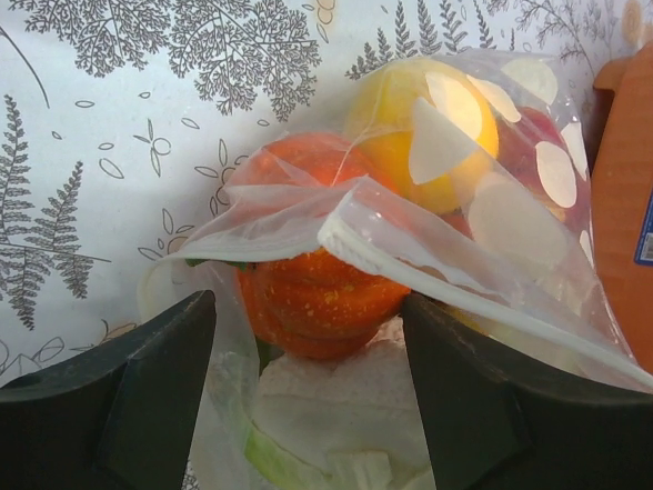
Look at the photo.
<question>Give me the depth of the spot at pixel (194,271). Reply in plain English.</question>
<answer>About 17.3 cm from the camera.</answer>
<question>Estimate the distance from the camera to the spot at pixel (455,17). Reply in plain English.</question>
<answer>25.6 cm.</answer>
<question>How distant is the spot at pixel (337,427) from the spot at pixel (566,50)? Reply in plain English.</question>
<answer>My estimate is 33.0 cm.</answer>
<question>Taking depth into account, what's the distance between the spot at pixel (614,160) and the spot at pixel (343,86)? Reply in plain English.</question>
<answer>About 22.8 cm apart.</answer>
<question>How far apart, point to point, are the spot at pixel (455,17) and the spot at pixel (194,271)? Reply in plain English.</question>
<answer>Roughly 20.9 cm in a straight line.</answer>
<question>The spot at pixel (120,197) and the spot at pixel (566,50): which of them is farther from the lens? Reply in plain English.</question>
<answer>It's the spot at pixel (566,50).</answer>
